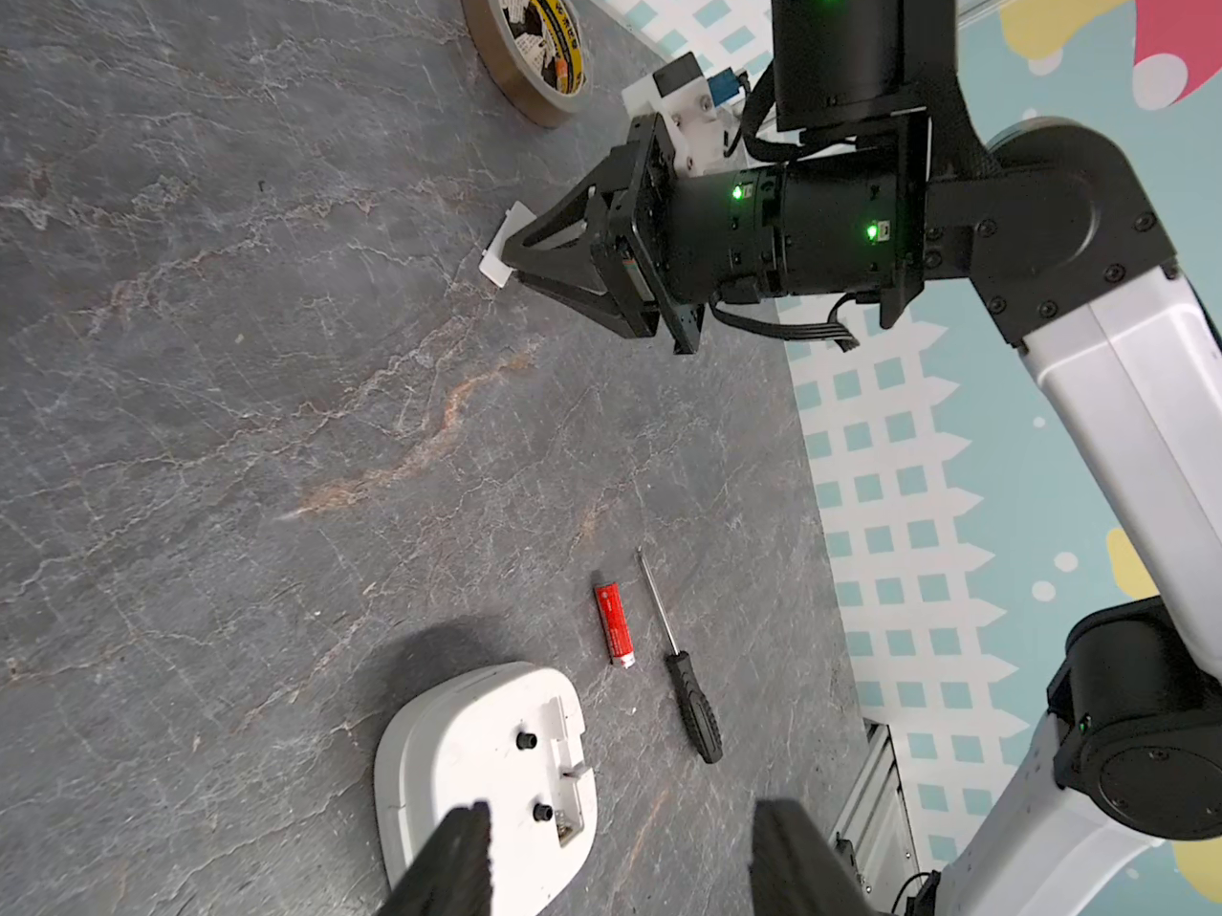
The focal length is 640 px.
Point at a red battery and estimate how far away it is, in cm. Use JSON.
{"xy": [616, 626], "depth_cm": 38.1}
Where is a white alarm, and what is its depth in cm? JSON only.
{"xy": [473, 780], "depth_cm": 24.8}
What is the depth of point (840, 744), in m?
0.668
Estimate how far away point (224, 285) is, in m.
0.241
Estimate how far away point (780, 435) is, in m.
0.680
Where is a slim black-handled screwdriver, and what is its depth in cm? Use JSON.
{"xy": [685, 688], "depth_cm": 43.0}
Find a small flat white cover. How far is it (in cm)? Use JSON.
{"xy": [496, 270], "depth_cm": 36.5}
